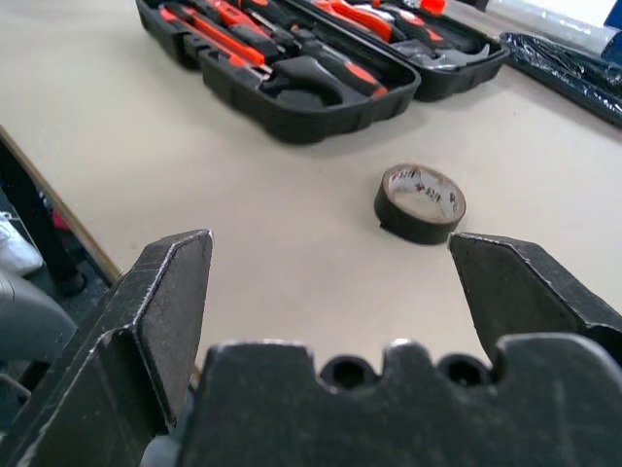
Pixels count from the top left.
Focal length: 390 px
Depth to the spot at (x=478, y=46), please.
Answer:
Its depth is about 400 mm.
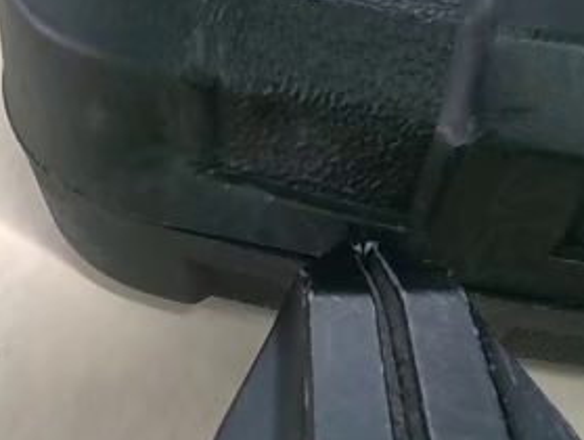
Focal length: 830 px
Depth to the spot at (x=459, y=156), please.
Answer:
Its depth is about 86 mm.
